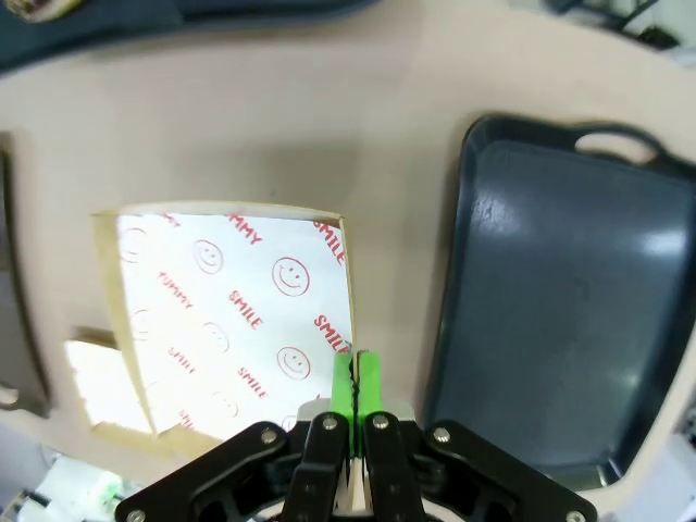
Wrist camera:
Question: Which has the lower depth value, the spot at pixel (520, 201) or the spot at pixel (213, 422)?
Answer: spot at pixel (213, 422)

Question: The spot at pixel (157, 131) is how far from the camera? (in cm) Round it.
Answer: 30

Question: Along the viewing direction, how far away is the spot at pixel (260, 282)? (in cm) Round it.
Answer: 15

